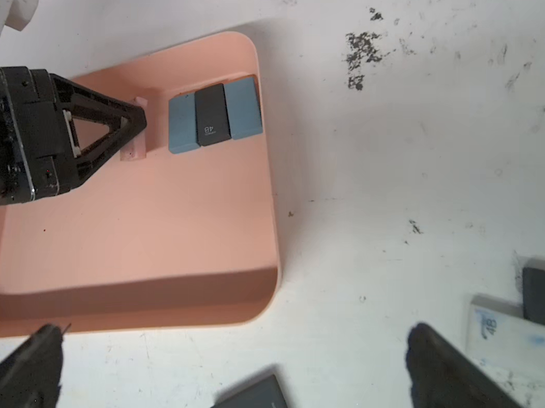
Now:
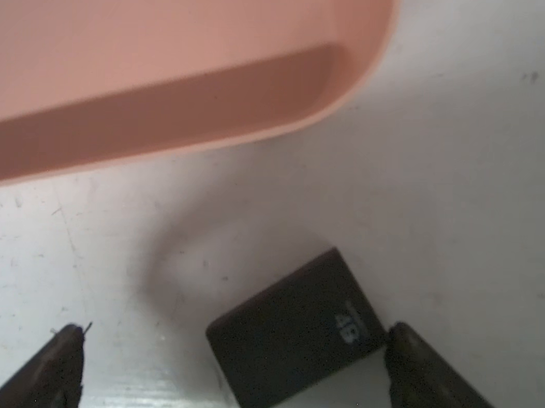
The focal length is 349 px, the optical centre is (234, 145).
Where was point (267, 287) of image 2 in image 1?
[240, 391]
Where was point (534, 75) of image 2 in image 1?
[365, 298]
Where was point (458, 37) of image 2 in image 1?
[333, 273]
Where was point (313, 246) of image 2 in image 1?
[263, 371]
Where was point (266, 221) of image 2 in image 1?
[242, 355]
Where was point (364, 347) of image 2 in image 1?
out of view
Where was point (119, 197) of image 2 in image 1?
[173, 332]
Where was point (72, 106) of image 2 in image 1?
[156, 281]
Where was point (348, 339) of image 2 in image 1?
out of view
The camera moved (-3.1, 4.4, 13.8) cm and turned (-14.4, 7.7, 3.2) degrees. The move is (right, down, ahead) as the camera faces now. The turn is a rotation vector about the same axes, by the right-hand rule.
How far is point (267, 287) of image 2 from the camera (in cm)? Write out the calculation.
Match in image 1: (240, 391)
Lens distortion: small, but non-square pixels can throw off triangulation
Depth by eye ≈ 10.8 cm
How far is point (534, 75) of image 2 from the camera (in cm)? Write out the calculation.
Match in image 1: (365, 298)
Lens distortion: small, but non-square pixels can throw off triangulation
Depth by eye ≈ 9.7 cm
